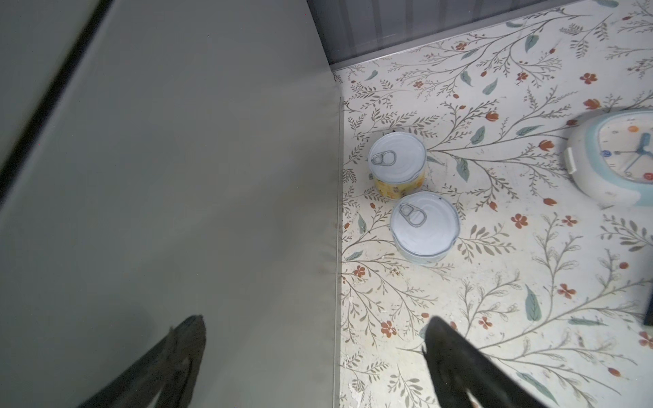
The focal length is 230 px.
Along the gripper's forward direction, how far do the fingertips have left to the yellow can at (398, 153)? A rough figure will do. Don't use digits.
Twenty-four centimetres

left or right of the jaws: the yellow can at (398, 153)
Right

